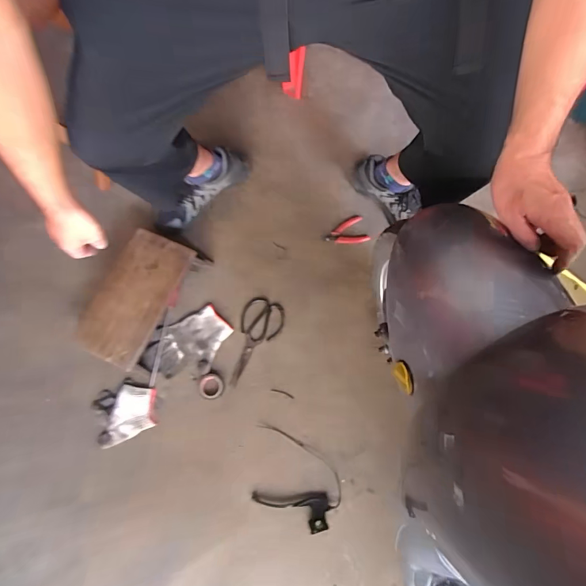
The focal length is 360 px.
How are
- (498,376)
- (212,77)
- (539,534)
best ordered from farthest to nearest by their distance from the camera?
1. (212,77)
2. (498,376)
3. (539,534)

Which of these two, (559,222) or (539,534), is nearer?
(539,534)

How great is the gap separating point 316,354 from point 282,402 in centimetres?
14.1

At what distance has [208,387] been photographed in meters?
0.879

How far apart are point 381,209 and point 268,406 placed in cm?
58.6

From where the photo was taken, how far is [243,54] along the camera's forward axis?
1.809 ft

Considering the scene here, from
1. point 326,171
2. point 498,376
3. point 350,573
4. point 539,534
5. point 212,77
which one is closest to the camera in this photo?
point 539,534

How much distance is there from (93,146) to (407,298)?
485 mm

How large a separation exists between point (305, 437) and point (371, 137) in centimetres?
83.6

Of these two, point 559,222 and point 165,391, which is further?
point 165,391

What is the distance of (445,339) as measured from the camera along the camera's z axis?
0.453 m

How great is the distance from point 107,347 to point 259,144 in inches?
26.84

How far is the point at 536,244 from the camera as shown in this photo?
42.4cm

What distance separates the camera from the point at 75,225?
0.541 meters

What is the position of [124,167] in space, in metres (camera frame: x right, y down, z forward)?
(-0.241, -0.181, 0.522)

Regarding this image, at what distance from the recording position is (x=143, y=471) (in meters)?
0.854

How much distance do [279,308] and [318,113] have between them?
24.45 inches

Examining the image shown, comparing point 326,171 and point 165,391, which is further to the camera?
point 326,171

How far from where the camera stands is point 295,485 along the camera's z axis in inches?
33.02

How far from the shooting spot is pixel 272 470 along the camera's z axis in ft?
2.803

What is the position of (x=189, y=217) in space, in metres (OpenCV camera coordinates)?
(-0.269, -0.199, 0.949)

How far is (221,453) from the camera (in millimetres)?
853

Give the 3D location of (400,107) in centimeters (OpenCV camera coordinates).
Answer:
(31.1, -53.4, 102.2)
